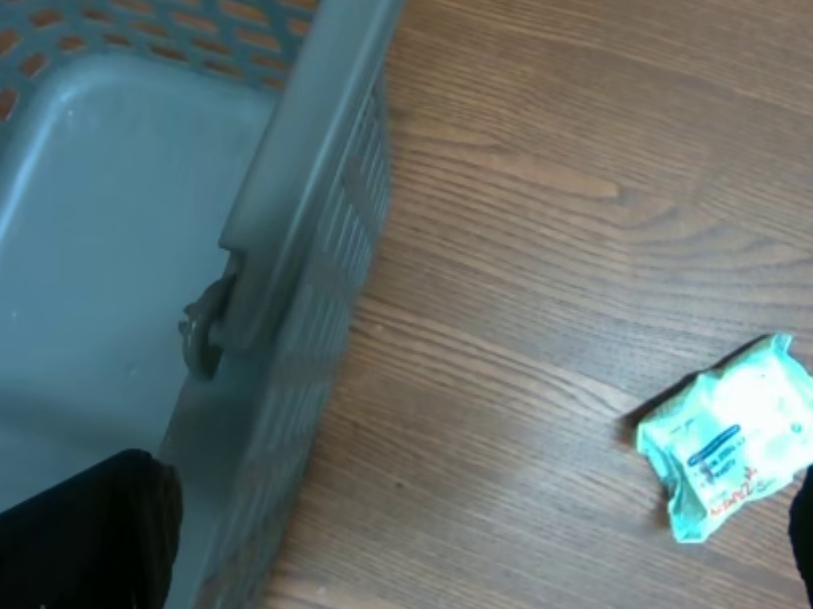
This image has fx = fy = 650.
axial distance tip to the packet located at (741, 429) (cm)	22
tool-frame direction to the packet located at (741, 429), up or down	down
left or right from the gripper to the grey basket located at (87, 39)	left
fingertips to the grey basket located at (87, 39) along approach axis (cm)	33
